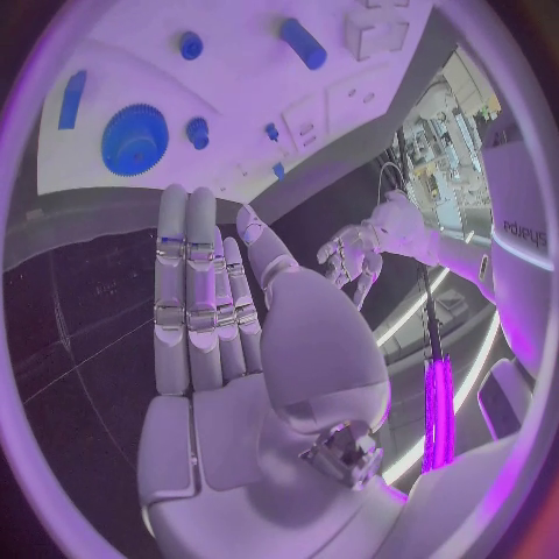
Quick one: depth of the spot at pixel (323, 119)? Answer: About 19.6 centimeters from the camera.
Please tell me the depth of the spot at pixel (340, 153) as seen from the camera. Answer: 36.1 centimeters.
The spot at pixel (223, 125) is how far from the camera? Answer: Roughly 13.8 centimeters from the viewpoint.
